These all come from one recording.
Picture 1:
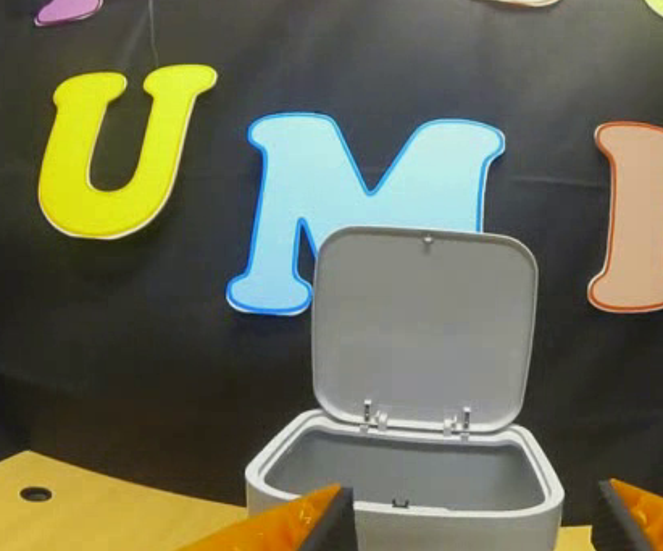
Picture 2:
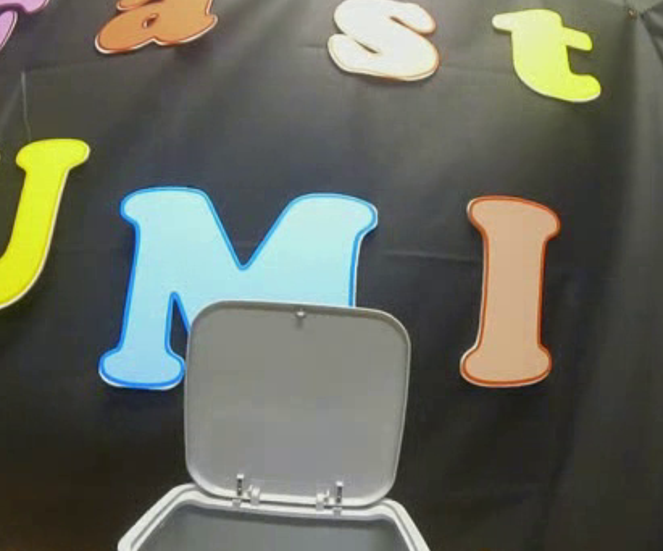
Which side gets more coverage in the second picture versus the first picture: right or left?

right

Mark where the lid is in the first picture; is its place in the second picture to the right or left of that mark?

left

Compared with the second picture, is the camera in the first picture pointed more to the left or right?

left

